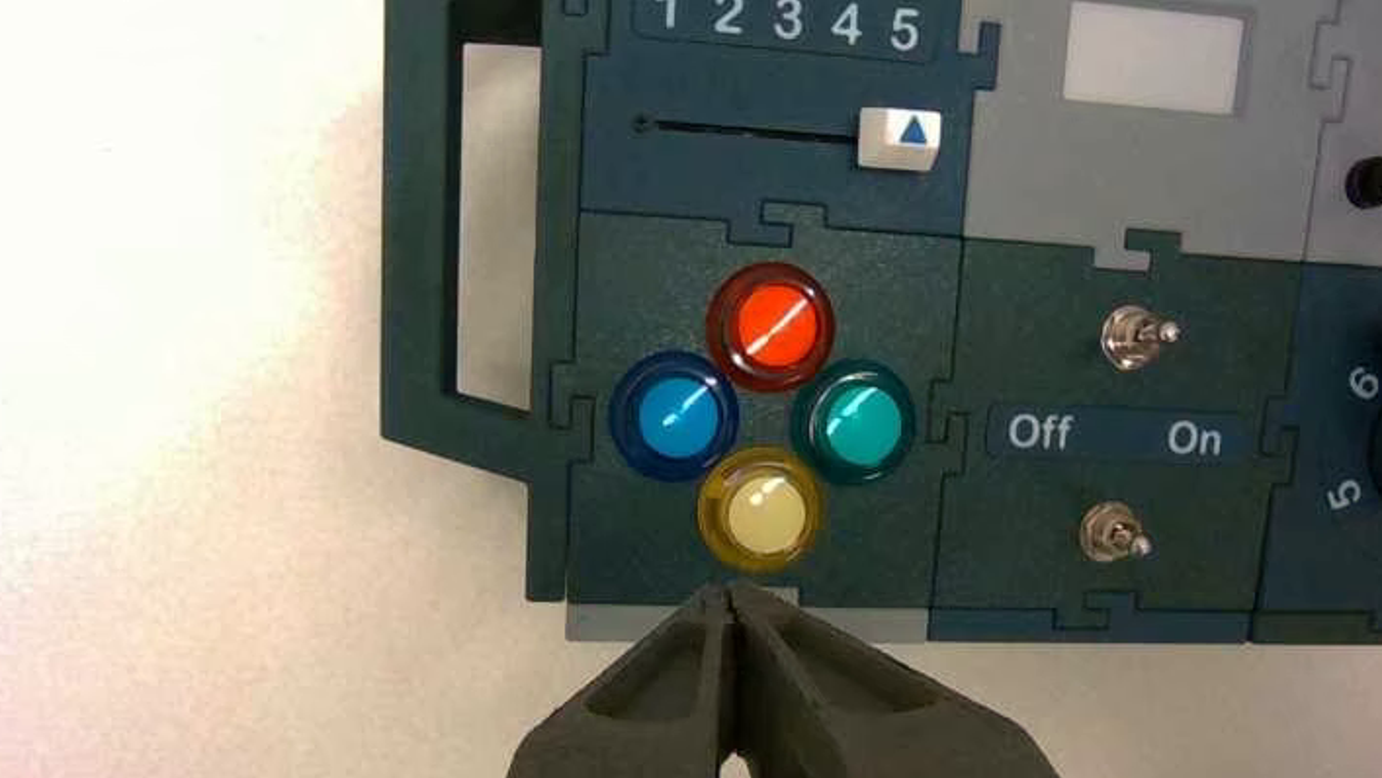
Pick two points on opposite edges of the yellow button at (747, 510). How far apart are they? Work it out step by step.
Physical span ≈ 3.0 cm
Endpoints: (696, 510), (821, 510)
Apparent span = 821 - 696 = 125 px
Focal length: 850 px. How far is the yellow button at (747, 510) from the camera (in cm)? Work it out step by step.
Distance = focal length * physical span / apparent span = 850 * 3.0 / 125 = 20.4 cm
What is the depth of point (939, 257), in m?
0.203
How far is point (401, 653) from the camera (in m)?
0.297
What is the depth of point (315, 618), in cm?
29.1
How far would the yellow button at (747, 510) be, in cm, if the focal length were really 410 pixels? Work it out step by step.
Distance = focal length * physical span / apparent span = 410 * 3.0 / 125 = 9.8 cm
